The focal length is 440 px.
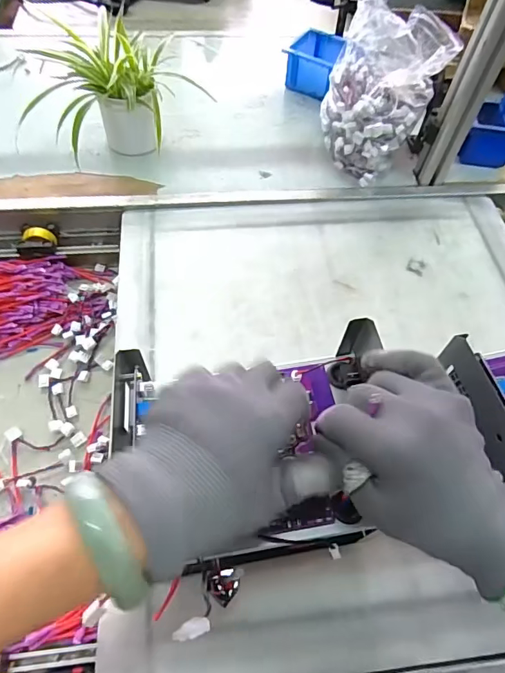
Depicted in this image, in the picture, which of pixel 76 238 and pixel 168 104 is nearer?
pixel 76 238

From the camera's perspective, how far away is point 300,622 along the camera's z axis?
16.70 inches

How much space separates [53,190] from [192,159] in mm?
224

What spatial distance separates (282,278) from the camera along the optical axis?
2.034 feet

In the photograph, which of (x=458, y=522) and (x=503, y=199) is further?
(x=503, y=199)

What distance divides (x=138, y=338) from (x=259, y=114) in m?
0.512

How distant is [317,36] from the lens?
2.775 feet

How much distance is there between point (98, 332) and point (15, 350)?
11.6 cm

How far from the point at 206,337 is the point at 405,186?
1.407 feet

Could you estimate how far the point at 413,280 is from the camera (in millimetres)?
632

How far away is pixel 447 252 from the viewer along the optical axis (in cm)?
66.5

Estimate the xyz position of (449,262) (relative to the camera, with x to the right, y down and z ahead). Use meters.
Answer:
(0.290, -0.110, 0.654)

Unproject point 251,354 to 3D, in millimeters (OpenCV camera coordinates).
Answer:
(-1, 22, 555)

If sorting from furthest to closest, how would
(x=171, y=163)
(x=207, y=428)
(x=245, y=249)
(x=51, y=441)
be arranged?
(x=171, y=163) → (x=245, y=249) → (x=51, y=441) → (x=207, y=428)

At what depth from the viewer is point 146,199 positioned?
0.683 metres

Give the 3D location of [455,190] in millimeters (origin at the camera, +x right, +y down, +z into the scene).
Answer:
(337, -244, 737)

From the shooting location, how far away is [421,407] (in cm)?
25.1

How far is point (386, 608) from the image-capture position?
1.399 ft

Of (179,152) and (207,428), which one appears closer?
(207,428)

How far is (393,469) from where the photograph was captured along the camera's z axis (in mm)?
247

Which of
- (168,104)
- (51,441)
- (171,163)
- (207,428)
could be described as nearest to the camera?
(207,428)

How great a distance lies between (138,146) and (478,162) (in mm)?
569

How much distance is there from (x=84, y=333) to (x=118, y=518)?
47.2 cm
